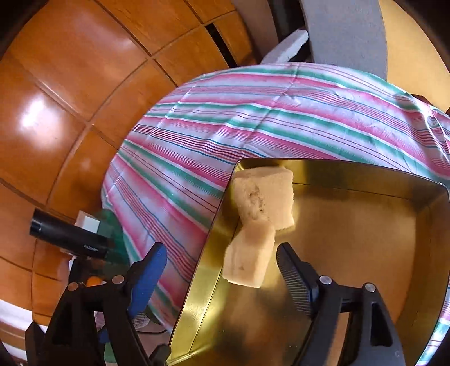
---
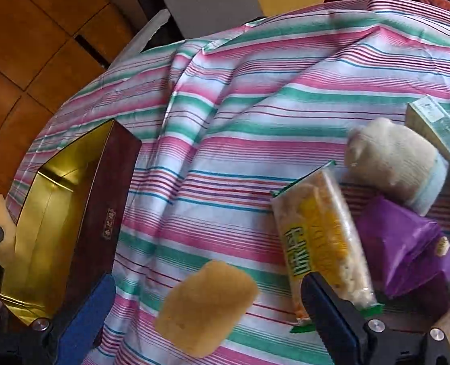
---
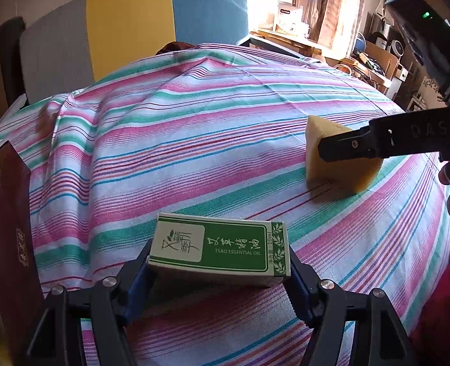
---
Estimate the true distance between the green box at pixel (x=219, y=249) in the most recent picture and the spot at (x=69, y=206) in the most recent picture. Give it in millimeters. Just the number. 131
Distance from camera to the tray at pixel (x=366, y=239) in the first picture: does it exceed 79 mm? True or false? true
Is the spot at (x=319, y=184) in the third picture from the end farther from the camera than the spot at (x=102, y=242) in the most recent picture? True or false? true
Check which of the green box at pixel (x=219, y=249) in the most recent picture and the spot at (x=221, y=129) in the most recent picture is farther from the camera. spot at (x=221, y=129) in the most recent picture
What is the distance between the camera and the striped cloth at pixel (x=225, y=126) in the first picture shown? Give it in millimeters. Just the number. 311
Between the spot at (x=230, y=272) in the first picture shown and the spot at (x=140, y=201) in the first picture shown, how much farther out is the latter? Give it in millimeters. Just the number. 203
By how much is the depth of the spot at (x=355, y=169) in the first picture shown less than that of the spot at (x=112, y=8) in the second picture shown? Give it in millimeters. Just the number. 923
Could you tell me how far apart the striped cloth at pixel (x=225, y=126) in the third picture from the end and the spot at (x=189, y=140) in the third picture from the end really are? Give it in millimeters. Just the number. 87
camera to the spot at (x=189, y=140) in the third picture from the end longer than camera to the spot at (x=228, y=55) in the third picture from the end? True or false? false
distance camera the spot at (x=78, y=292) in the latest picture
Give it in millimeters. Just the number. 59
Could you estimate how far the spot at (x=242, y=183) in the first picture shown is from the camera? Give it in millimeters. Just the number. 165
